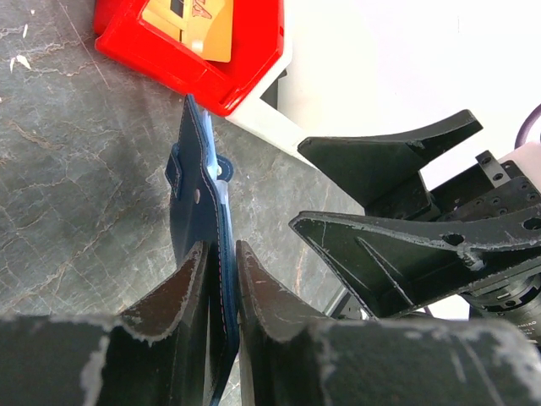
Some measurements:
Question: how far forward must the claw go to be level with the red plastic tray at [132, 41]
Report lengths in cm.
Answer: 13

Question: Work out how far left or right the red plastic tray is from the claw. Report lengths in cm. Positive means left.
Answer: +5

